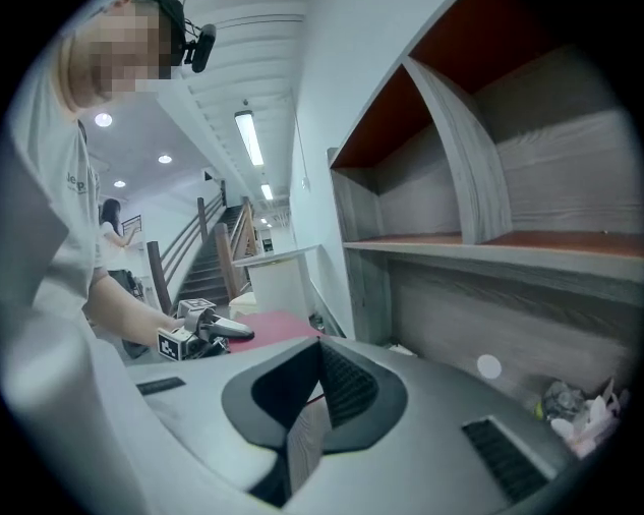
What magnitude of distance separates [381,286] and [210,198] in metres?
5.50

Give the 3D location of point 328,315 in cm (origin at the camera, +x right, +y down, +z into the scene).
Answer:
(5.6, 53.1, 136.5)

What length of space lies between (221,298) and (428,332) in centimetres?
280.8

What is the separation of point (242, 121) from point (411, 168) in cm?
187.3

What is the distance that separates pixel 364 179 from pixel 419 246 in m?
0.30

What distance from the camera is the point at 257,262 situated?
699 millimetres

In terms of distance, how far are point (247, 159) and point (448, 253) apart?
10.917ft

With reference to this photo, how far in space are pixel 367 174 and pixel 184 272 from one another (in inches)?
151.54

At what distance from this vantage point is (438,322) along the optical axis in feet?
0.84

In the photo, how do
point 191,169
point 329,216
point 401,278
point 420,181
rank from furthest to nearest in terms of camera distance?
1. point 191,169
2. point 329,216
3. point 401,278
4. point 420,181

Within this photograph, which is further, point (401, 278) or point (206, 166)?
point (206, 166)

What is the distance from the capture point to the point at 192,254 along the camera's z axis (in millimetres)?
3027

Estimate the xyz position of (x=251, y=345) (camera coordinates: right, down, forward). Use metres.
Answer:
(-0.125, 0.157, 0.238)

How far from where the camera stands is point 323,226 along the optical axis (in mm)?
1091

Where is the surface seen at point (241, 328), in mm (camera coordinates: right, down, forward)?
(-153, 135, 258)

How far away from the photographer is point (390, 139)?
244mm

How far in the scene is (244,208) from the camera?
3.57m

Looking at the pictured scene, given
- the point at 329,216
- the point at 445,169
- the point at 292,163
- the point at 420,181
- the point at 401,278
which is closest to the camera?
the point at 445,169

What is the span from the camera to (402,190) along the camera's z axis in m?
0.30

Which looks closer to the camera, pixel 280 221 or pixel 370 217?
pixel 370 217

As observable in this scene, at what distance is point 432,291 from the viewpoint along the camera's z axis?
270 mm

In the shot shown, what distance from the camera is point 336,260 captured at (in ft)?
3.01

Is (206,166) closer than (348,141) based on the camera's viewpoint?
No
